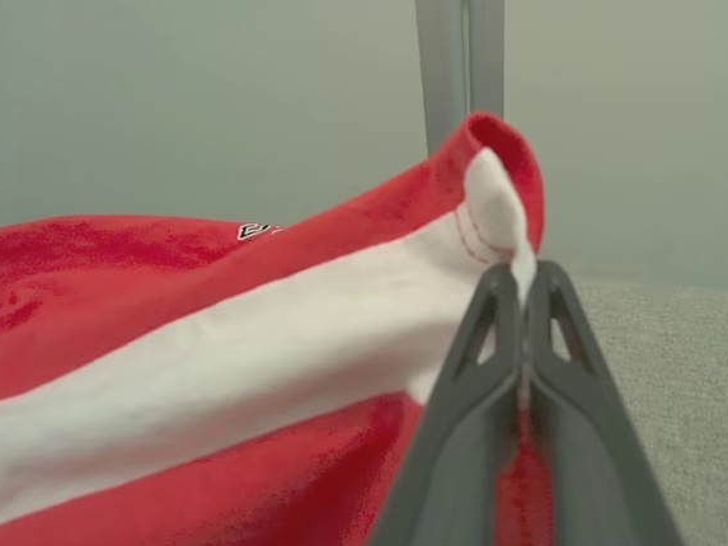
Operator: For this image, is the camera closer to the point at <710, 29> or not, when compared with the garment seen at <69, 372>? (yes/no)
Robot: No.
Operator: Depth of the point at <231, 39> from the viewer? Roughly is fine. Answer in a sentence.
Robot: It's 23 inches away.
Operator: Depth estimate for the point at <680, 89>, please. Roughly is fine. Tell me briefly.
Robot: About 18 inches.
